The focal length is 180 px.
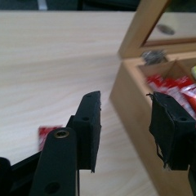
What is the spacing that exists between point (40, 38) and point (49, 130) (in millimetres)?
191

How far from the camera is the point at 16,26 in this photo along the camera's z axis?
33.9cm

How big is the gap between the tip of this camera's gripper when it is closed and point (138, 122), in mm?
97

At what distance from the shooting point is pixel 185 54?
242 mm

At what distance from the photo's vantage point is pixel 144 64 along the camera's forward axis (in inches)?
8.40

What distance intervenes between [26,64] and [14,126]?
4.26 inches

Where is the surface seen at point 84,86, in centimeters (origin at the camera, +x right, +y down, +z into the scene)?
(-2.0, -1.8, 27.4)

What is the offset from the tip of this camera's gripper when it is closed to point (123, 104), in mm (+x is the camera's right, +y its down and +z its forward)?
(15, 0, 116)

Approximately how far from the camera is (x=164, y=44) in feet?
0.72

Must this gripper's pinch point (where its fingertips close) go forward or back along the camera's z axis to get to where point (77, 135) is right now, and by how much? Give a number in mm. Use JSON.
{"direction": "back", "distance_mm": 36}

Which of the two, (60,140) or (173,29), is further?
(173,29)

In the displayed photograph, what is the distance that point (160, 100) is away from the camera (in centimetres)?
8.8

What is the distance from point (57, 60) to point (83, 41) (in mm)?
77

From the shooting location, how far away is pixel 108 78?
0.29 metres

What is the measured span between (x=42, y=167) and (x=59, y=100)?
0.653 ft

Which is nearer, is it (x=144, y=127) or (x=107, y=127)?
(x=144, y=127)

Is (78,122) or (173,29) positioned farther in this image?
(173,29)

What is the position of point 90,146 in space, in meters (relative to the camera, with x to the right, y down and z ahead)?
(-0.003, 0.021, 0.077)

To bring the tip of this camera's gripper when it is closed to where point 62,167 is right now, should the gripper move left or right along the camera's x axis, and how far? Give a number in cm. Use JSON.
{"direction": "left", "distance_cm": 2.9}

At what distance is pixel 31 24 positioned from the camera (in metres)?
0.35

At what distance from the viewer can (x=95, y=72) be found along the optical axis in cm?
29.6

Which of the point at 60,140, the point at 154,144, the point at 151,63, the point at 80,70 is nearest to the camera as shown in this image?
the point at 60,140

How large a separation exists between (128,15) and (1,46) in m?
0.30

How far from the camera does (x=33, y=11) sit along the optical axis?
14.95 inches

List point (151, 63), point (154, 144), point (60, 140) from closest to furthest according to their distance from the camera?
point (60, 140)
point (154, 144)
point (151, 63)

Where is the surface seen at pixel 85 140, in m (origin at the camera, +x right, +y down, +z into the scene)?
(-0.005, 0.018, 0.076)

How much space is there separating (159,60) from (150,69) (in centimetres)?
1.8
